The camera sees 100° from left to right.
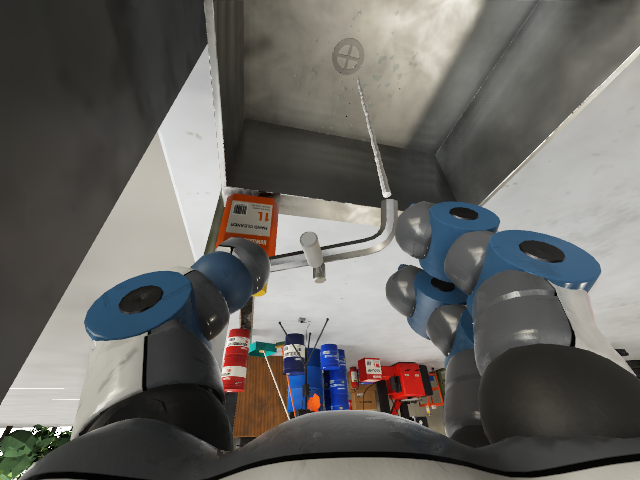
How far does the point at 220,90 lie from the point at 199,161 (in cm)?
117.1

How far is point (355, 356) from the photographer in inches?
200.88

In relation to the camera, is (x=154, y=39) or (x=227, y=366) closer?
(x=154, y=39)

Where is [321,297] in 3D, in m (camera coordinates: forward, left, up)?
(2.838, -0.016, -0.611)

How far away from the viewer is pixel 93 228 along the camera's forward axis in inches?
14.89

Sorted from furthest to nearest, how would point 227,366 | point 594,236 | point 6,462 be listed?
point 6,462, point 227,366, point 594,236

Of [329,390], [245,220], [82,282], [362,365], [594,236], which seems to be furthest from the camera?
[362,365]

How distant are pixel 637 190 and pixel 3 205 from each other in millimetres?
2700

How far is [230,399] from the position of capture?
532.2 cm

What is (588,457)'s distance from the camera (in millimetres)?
32

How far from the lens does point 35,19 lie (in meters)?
0.259

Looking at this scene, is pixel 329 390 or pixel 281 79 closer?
pixel 281 79

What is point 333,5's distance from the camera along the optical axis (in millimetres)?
462

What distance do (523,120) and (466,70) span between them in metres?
0.172

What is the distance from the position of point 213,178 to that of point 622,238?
10.024 ft

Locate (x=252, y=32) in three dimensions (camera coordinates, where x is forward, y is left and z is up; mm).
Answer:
(490, 124, 381)

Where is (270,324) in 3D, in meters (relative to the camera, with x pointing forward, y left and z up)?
(3.481, 0.646, -1.102)

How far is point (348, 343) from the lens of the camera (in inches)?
170.88

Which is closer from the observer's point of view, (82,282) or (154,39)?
(154,39)

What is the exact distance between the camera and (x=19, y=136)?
0.837ft

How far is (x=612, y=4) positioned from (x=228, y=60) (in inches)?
20.80

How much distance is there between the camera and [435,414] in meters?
6.378

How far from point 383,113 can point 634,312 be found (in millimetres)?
5118
